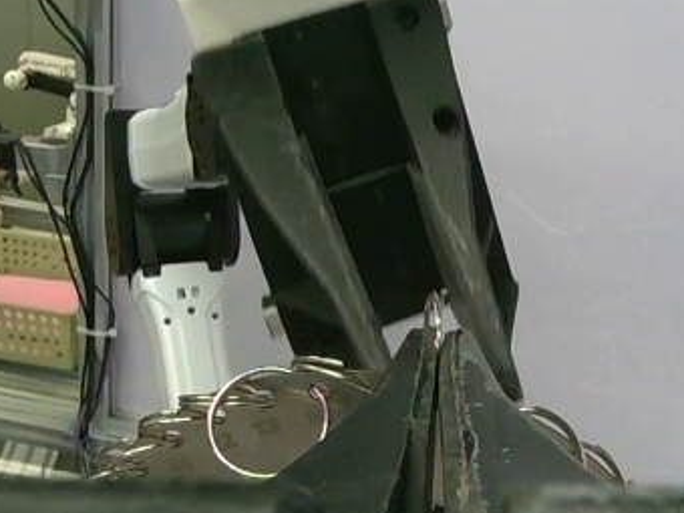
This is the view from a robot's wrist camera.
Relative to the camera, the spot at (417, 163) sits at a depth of 0.216 m.
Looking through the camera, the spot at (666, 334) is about 0.757 m away.
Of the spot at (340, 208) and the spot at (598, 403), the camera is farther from the spot at (598, 403).
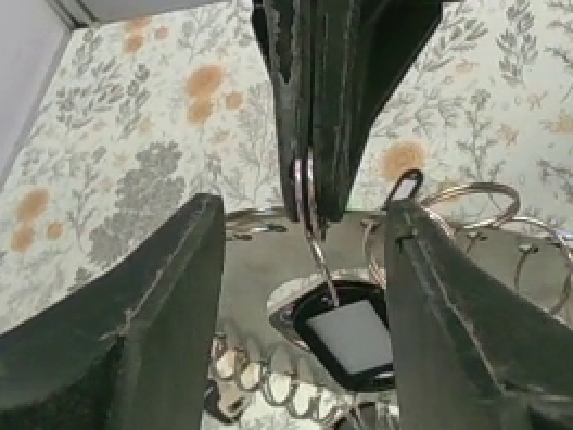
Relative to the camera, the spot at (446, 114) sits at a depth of 0.724 m.
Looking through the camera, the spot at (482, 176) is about 0.675 m away.
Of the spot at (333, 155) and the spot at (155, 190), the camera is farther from the spot at (155, 190).
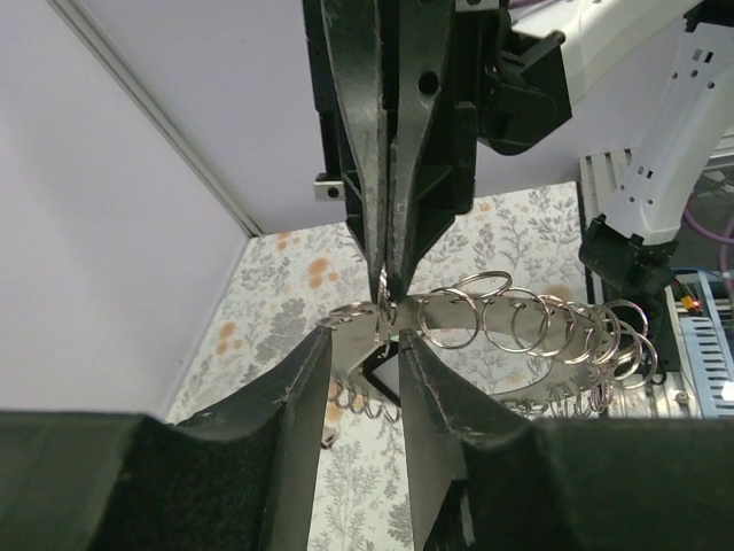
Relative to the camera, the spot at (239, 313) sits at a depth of 0.903 m.
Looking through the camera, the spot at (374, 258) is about 0.149 m away.
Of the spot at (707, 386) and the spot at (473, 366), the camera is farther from the spot at (473, 366).
